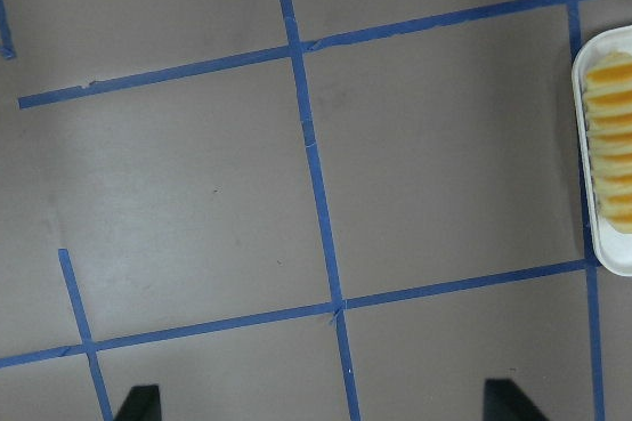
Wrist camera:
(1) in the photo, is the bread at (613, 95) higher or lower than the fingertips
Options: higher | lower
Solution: higher
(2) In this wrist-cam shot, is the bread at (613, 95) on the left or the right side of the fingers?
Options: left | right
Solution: right
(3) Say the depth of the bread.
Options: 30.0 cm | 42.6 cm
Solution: 42.6 cm
